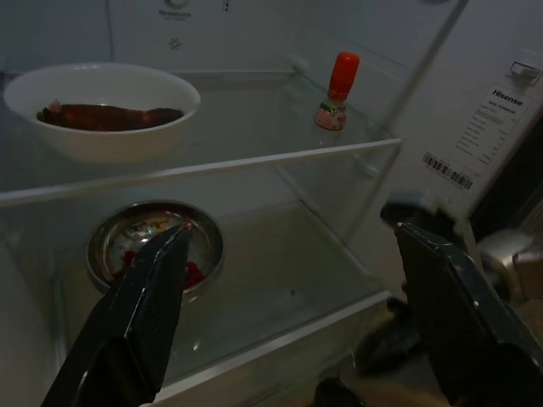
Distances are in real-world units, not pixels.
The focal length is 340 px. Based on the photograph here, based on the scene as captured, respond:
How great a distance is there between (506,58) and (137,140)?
0.348m

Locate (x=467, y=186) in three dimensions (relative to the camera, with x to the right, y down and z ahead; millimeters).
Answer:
(223, -20, 383)

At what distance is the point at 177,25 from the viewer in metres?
0.462

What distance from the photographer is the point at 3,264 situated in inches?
10.11

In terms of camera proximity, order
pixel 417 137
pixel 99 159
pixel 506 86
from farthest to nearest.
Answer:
pixel 417 137
pixel 506 86
pixel 99 159

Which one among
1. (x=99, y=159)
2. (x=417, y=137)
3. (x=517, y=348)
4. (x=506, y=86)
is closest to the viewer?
(x=517, y=348)

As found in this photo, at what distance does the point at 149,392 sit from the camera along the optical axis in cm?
7.2

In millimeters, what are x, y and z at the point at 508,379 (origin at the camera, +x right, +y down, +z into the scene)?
(45, 33, 64)

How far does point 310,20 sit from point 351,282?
1.430 feet

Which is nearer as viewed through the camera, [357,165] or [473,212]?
[473,212]

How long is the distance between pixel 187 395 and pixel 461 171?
401 millimetres

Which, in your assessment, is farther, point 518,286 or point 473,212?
point 473,212

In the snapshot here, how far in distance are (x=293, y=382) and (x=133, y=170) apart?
1.367 feet

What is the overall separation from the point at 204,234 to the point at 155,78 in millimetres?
213

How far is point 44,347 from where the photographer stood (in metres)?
0.340

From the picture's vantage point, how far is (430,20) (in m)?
0.381

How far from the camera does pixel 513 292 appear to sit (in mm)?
281

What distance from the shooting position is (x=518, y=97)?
323 millimetres

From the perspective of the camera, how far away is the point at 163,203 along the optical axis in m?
0.490

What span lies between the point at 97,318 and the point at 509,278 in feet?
1.047

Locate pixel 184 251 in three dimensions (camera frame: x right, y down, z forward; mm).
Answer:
(-25, 14, 99)

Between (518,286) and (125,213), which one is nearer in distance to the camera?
(518,286)

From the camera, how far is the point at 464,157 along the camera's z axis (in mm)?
378
